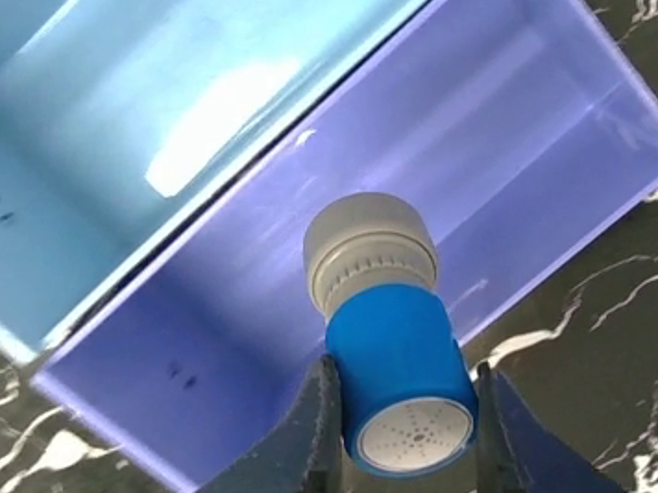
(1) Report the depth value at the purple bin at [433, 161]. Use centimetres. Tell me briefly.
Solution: It's roughly 24.9 centimeters from the lens.
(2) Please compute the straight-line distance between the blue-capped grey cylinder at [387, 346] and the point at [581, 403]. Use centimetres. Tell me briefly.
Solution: I'd say 17.9 centimeters.
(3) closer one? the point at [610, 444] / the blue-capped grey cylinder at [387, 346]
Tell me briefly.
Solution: Looks like the blue-capped grey cylinder at [387, 346].
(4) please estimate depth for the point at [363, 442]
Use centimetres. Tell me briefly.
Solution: 9.1 centimeters or so.
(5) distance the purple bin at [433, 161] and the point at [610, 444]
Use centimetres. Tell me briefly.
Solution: roughly 14.3 centimeters
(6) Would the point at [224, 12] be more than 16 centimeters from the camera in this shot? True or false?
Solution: true
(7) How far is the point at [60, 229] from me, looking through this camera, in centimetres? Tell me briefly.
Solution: 24.5 centimeters, roughly.
